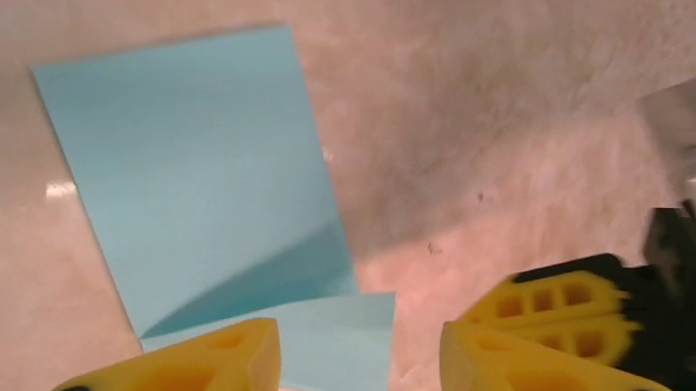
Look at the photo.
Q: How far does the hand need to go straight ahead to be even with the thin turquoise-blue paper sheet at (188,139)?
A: Close to 94 millimetres.
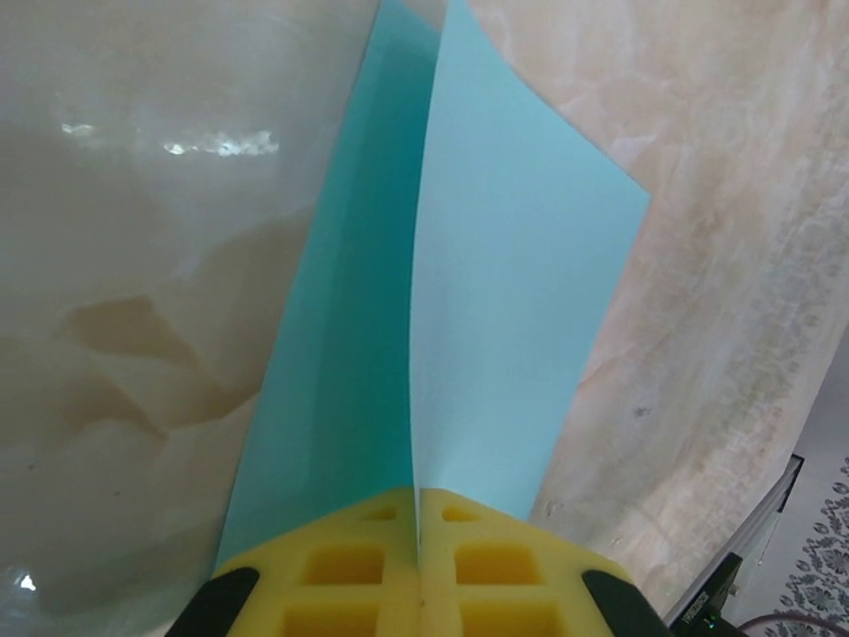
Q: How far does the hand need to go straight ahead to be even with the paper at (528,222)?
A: Close to 36 millimetres.
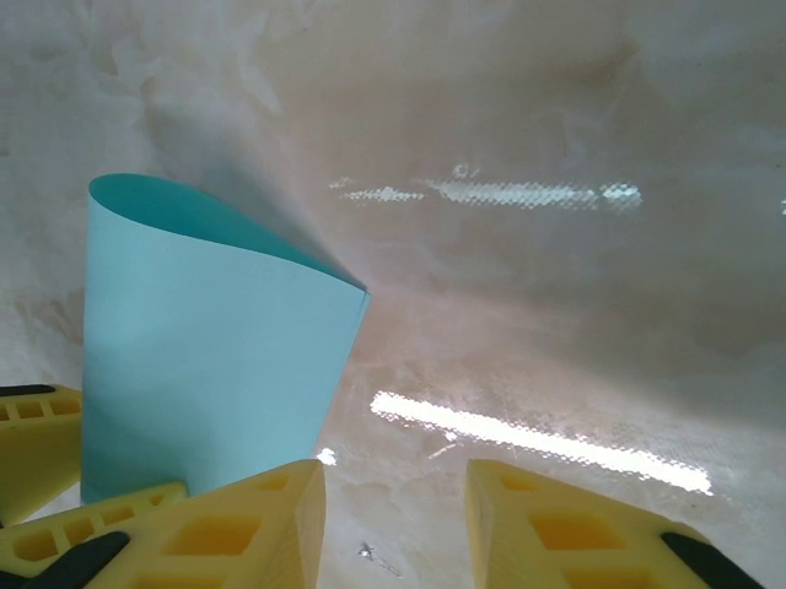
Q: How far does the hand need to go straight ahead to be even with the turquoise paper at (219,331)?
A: Close to 55 millimetres.
